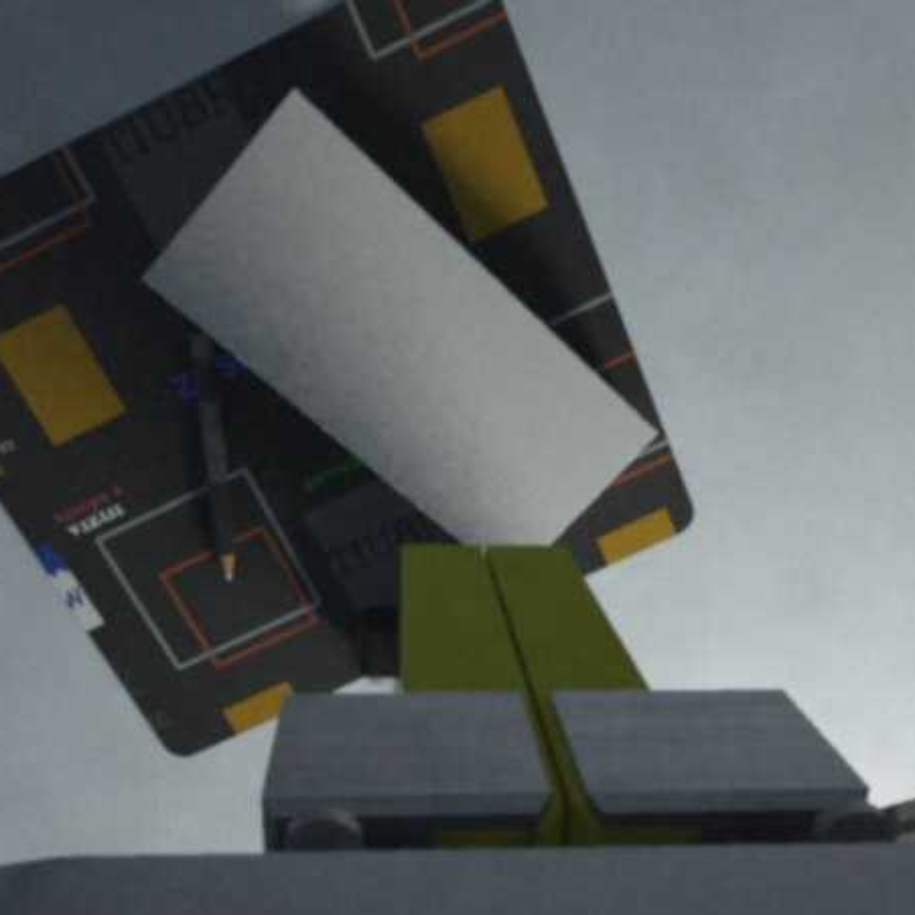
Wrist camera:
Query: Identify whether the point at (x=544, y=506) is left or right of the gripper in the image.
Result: right
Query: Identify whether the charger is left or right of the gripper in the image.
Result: left
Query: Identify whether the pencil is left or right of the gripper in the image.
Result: left
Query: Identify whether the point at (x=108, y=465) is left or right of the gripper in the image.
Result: left
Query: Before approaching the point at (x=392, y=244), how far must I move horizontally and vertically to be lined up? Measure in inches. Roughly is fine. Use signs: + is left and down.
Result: (0, -2)
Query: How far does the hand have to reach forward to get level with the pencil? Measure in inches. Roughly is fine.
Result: 13
